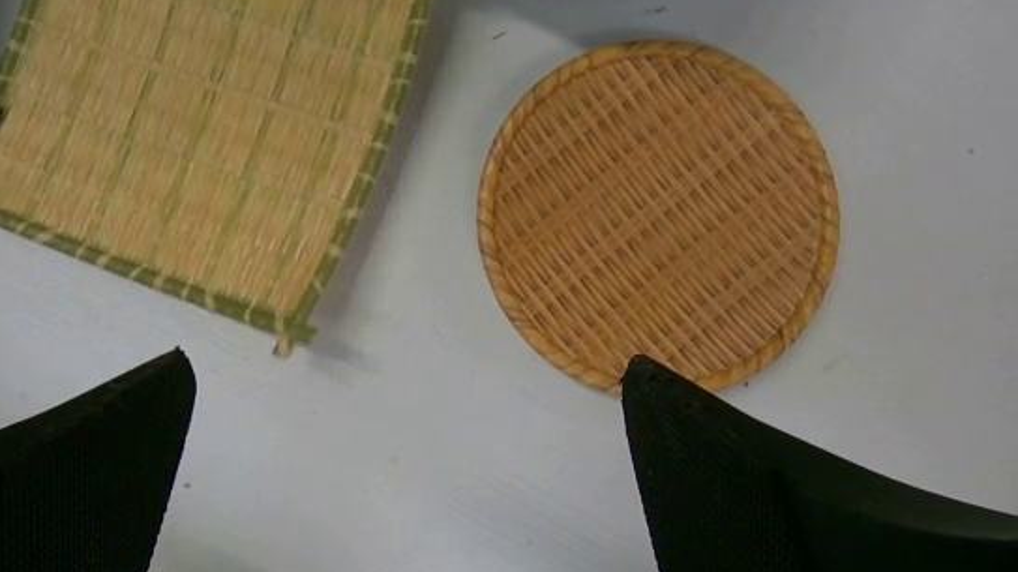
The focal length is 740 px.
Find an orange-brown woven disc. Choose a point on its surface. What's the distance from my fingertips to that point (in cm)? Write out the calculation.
Where the fingertips would meet: pixel (405, 368), depth ≈ 14.9 cm
Orange-brown woven disc: pixel (657, 218), depth ≈ 37.1 cm
Ahead = object depth - fingertip depth = 37.1 - 14.9 = 22.2 cm
Right of the fingertips ≈ 11.8 cm
Down from the fingertips ≈ -4.7 cm
Distance = sqrt(ahead^2 + right^2 + down^2) = sqrt(22.2^2 + 11.8^2 + (-4.7)^2) = 25.6 cm
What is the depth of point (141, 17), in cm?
38.6
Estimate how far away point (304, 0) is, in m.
0.385
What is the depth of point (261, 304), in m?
0.377
